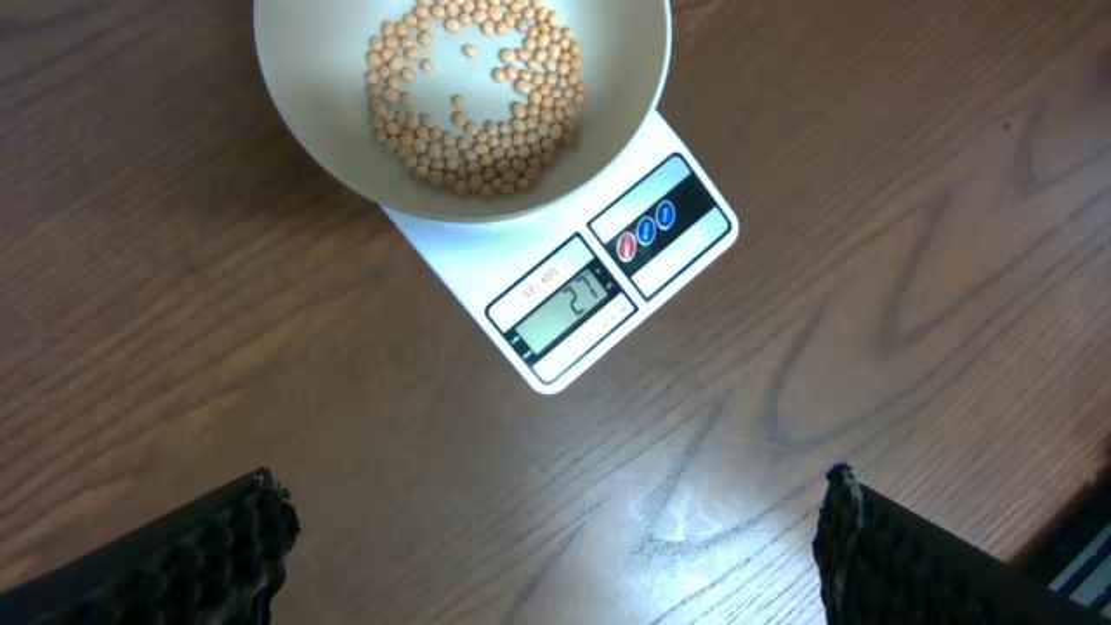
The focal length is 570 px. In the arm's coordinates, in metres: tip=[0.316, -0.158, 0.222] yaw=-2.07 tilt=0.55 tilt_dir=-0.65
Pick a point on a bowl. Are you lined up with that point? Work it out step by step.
Bowl: pixel (349, 153)
Where the gripper would land: (523, 405)
Offset right in the picture ≈ -0.080 m
Offset up in the picture ≈ 0.116 m
Picture right, in the arm's axes = (cos(yaw), sin(yaw)) = (cos(-2.07), sin(-2.07)) = (-0.479, -0.878)
Picture up, in the arm's axes = (-sin(yaw), cos(yaw)) = (0.878, -0.479)
Move = offset right × picture right + offset up × picture up = -0.080 × (-0.479, -0.878) + 0.116 × (0.878, -0.479) = (0.140, 0.015) m
New position = tip + move = (0.316, -0.158) + (0.140, 0.015) = (0.456, -0.143) m
Length of the move = √(0.140² + 0.015²) = 0.141 m
Lined up (within 0.02 m)? 0.141 ≥ 0.02, so no
